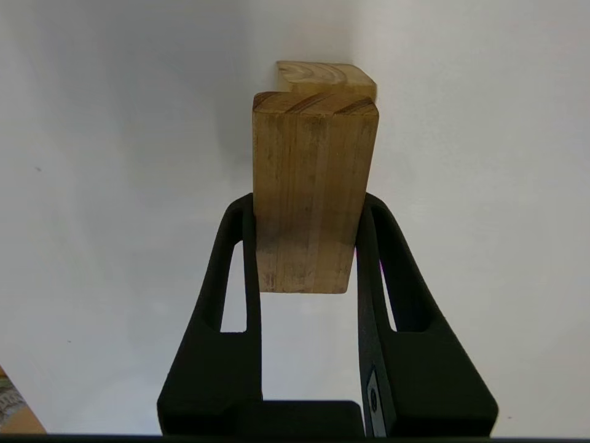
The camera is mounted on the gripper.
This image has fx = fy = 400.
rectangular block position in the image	(314, 197)
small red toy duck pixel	Not visible
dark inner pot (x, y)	Not in frame
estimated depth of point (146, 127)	7 inches
